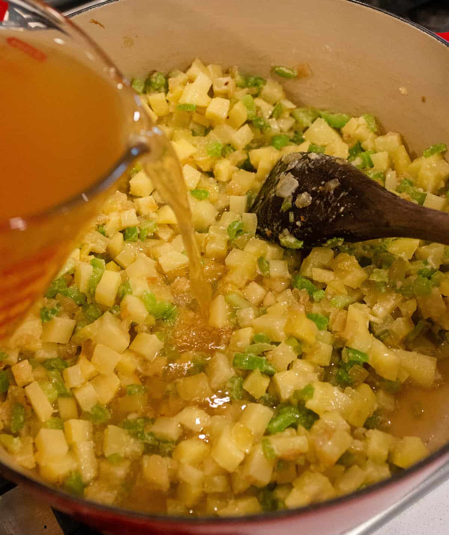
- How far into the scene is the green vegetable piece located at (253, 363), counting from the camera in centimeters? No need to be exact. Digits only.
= 42
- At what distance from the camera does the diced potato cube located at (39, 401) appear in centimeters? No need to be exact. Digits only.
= 41
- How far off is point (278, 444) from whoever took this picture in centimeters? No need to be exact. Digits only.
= 39
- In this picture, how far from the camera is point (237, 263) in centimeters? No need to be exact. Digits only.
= 47
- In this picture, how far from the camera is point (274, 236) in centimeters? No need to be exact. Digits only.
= 48
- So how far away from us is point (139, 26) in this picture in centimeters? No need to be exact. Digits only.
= 52
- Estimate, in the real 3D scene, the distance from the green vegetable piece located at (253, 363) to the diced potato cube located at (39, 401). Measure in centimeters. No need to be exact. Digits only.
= 11
